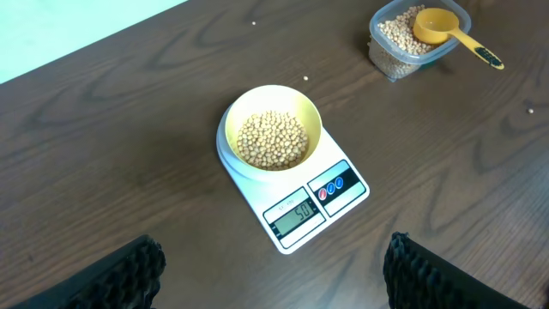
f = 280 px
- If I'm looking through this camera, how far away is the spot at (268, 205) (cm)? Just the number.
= 37.0
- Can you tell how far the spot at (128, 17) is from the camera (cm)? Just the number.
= 49.2
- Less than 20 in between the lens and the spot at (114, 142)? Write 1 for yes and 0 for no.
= 1
